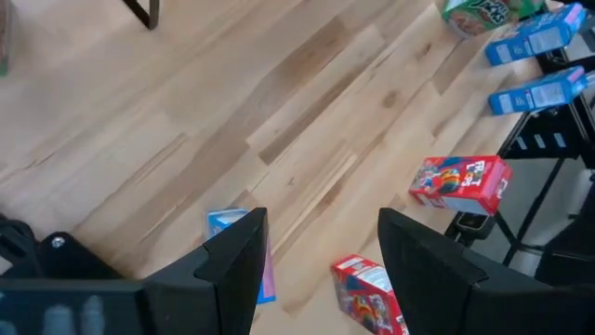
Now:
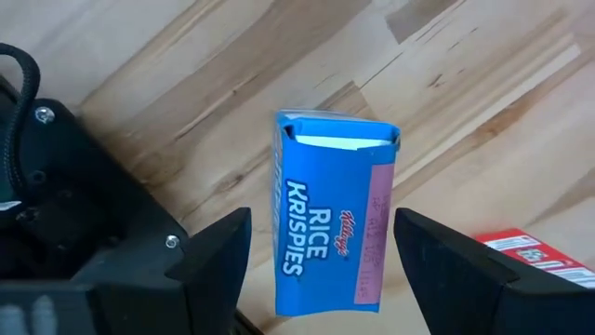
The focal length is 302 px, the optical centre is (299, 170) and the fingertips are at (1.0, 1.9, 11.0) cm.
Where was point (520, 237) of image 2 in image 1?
[355, 259]
